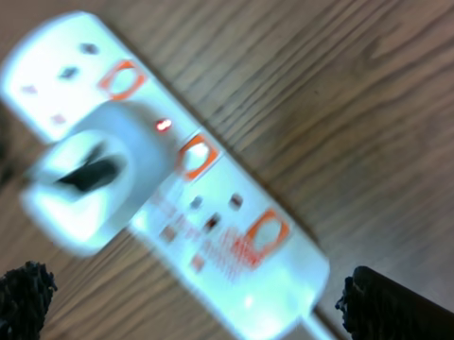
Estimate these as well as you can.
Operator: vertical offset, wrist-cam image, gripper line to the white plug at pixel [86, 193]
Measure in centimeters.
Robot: up 1.2 centimetres
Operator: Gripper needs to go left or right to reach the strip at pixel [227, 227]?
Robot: right
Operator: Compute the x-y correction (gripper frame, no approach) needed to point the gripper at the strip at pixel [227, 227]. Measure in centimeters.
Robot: right 1.3 centimetres; down 2.2 centimetres
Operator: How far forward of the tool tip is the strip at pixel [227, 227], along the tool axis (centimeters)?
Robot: 6.0 centimetres
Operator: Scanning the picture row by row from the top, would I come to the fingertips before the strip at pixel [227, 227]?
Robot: no
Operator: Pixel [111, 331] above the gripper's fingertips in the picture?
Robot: no
